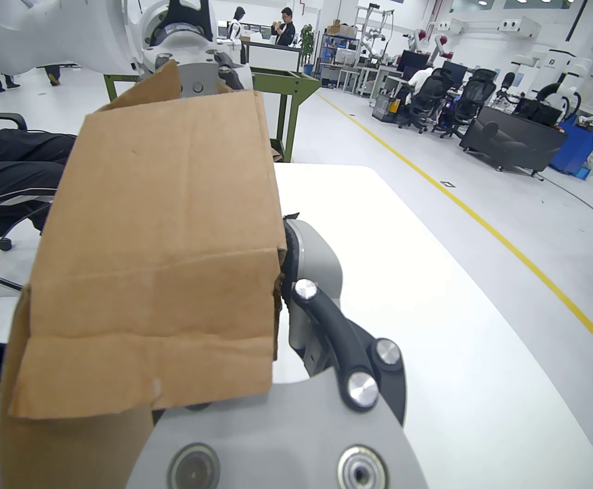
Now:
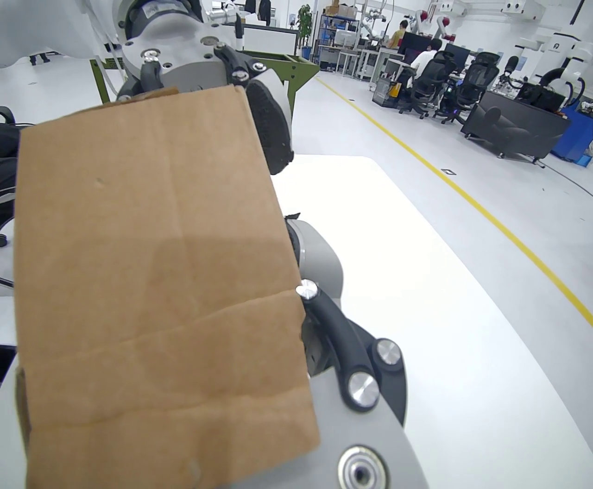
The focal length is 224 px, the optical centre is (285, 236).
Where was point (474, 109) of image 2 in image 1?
[472, 124]
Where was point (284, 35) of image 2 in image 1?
[287, 53]
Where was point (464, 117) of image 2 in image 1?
[462, 132]
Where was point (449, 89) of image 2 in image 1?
[447, 104]
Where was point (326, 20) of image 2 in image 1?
[327, 39]
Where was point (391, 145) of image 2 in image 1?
[391, 158]
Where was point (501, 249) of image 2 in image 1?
[502, 260]
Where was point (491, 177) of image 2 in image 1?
[490, 189]
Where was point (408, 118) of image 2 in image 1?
[407, 133]
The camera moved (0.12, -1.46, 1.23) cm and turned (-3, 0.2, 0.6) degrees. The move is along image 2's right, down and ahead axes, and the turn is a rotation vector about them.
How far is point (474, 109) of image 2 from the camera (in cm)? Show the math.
Match in image 1: (472, 124)
Lens distortion: too large to triangulate
Depth ≈ 297.8 cm
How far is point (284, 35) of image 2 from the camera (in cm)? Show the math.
Match in image 1: (287, 53)
Lens distortion: too large to triangulate
Depth ≈ 140.0 cm
